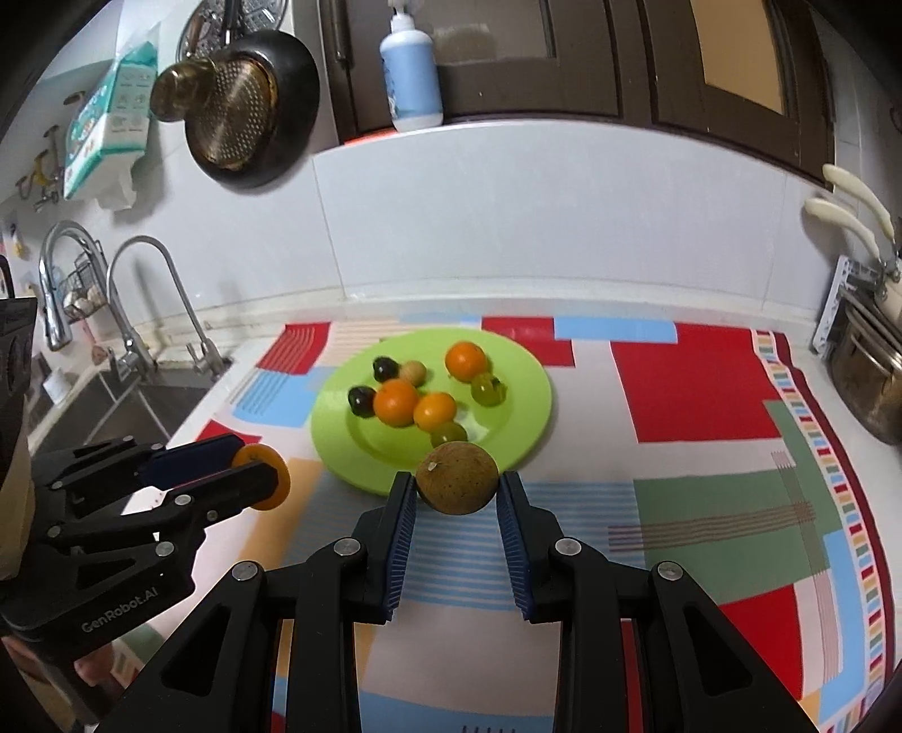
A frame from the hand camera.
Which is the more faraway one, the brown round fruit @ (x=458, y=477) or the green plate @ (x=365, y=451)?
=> the green plate
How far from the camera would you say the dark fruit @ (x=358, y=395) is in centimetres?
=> 30.4 cm
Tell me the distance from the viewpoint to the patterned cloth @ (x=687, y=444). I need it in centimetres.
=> 25.0 cm
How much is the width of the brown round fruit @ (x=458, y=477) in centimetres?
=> 2.6 cm
